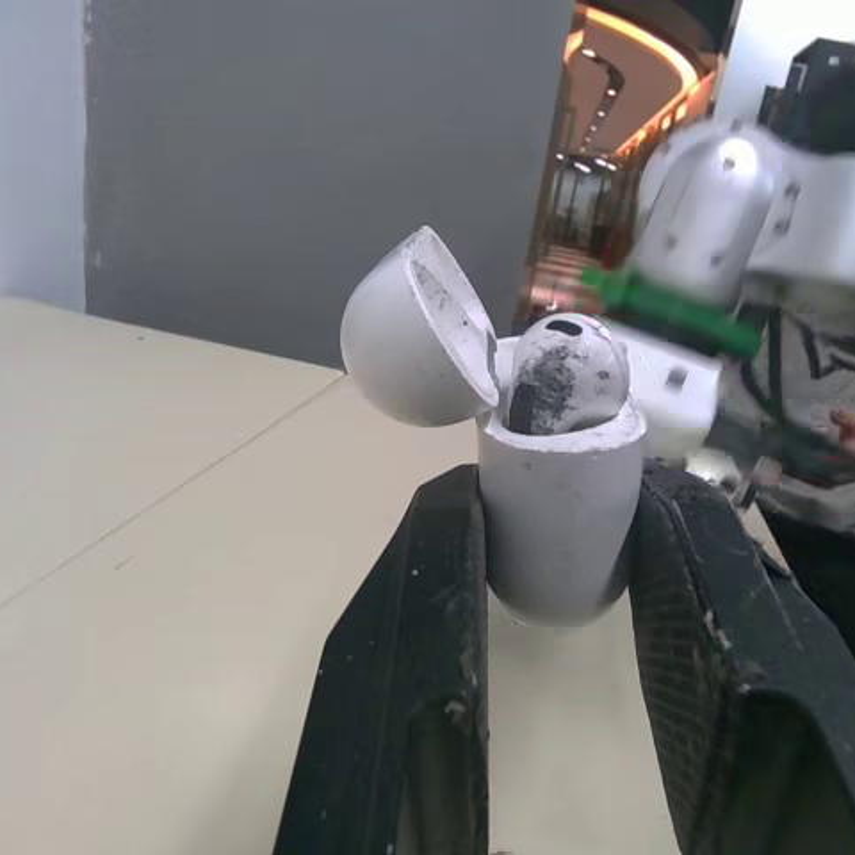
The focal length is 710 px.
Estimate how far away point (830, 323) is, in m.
0.245
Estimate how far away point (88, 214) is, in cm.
78.3
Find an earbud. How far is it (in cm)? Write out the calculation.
Location: (570, 369)
Edges: (513, 369), (628, 384)
Apparent span = sqrt((628 - 513)^2 + (384 - 369)^2) = 116 px
Real span ≈ 1.4 cm
Depth = focal length * real span / apparent span = 710 * 1.4 / 116 = 8.6 cm
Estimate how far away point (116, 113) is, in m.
0.748
